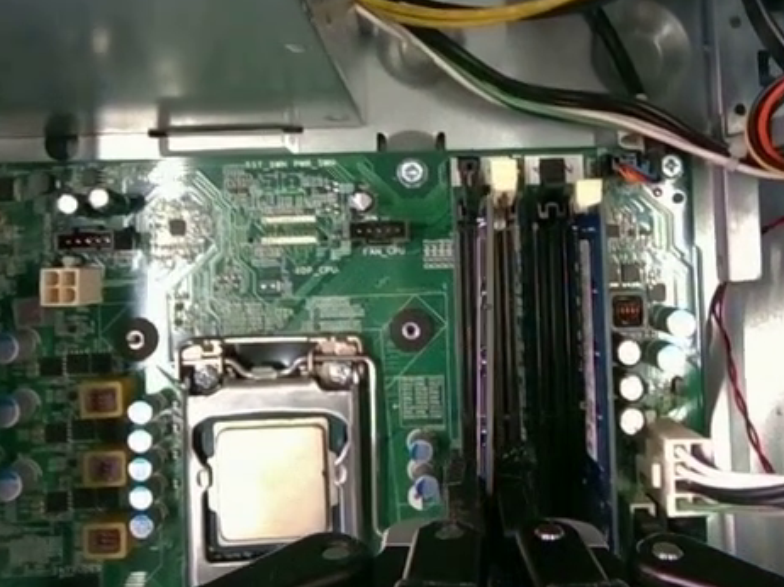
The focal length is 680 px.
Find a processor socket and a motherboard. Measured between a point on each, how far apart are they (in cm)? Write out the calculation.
Processor socket: pixel (270, 494), depth ≈ 17.7 cm
Motherboard: pixel (180, 367), depth ≈ 18.0 cm
Gap across the image ≈ 4.1 cm
Depth gap = 18.0 − 17.7 = 0.3 cm
Distance = √(gap across the image² + depth gap²) = √(4.1² + 0.3²) = 4.1 cm
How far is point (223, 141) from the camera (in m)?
0.190
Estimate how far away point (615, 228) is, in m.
0.188
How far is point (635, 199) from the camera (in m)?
0.188
